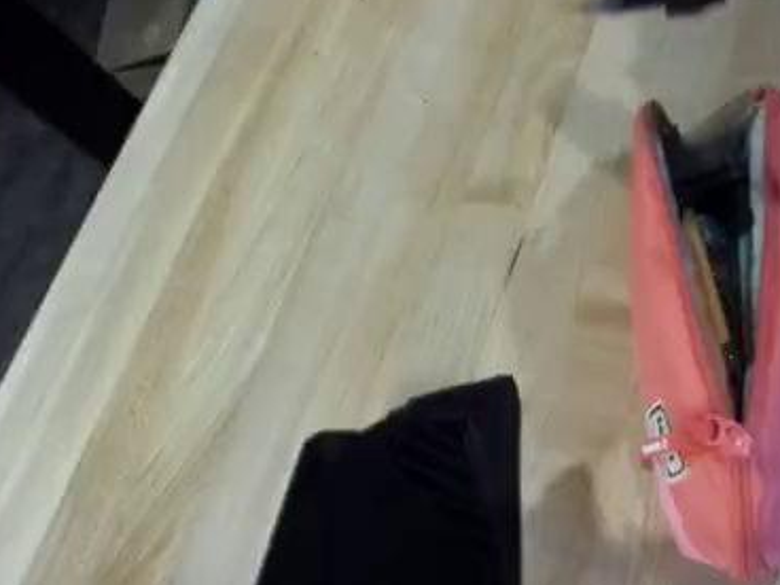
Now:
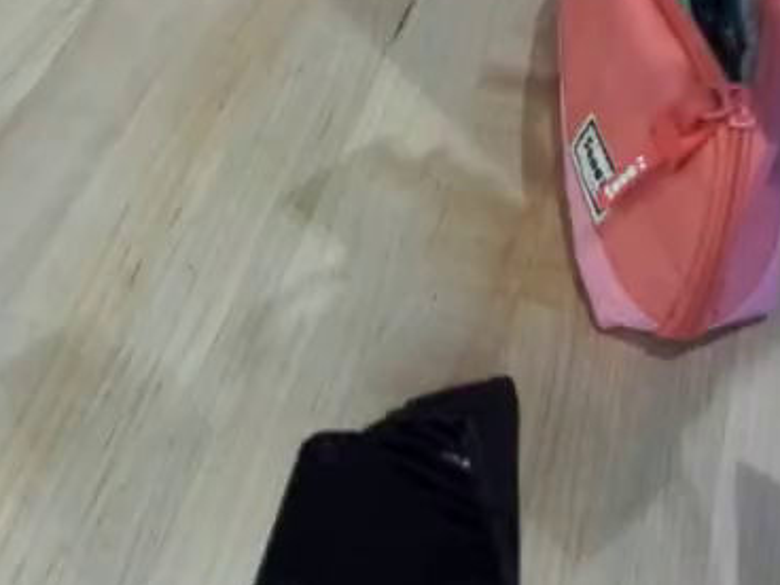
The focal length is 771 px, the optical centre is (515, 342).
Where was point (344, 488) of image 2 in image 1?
on the gripper
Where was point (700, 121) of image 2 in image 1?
[700, 450]
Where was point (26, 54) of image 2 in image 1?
[255, 323]
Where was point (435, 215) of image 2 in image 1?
[535, 447]
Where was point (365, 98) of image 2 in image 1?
[484, 341]
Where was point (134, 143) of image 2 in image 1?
[326, 394]
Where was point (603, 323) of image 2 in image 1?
[662, 550]
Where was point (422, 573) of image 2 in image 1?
on the gripper
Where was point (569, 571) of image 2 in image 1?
out of view
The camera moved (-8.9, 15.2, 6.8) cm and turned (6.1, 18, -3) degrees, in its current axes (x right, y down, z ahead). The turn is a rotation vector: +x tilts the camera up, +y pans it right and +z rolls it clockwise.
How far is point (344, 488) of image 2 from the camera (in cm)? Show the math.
Same point in image 1: it moves with the camera, so can't triangulate
Estimated depth: about 11.3 cm
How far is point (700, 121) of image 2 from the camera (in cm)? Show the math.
Same point in image 1: (700, 450)
Lens distortion: small
Corrected for the turn = (700, 450) rotated by (-6.1, -18, 3) degrees = (447, 535)
Shift in y = 535 - 121 = 414 px
Pixels from centre = 535 - 342 = 193 px
Depth = (focal length * move down - pixels from centre * move ahead) / shift = (771 * 15.2 - 193 * 6.8) / 414 = (11719.2 - 1312.4) / 414 = 10406.8 / 414 = 25.1 cm
